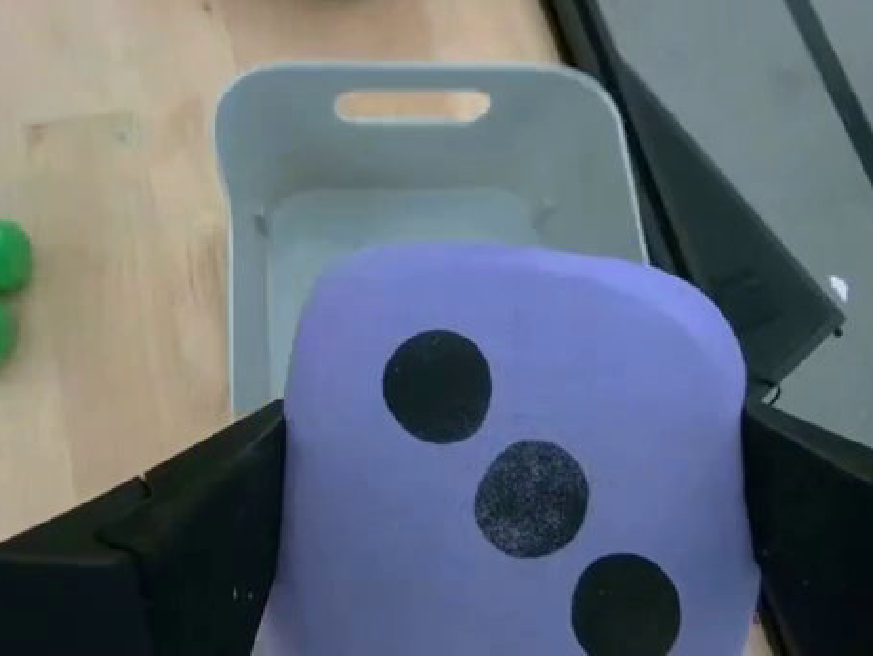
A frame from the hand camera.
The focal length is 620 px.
Query: How much lateral travel brings the tool tip in line with the grey bin located at (427, 161) (metres)?
Result: Left by 0.019 meters.
Query: Seen from my wrist camera, is the grey bin located at (427, 161) above or below my line, and how far (metres)?
Result: Up by 0.024 meters.
Query: How far is the grey bin located at (427, 161) in front of your fingers, counting only the direction they point (metres)?
Result: 0.175 meters.
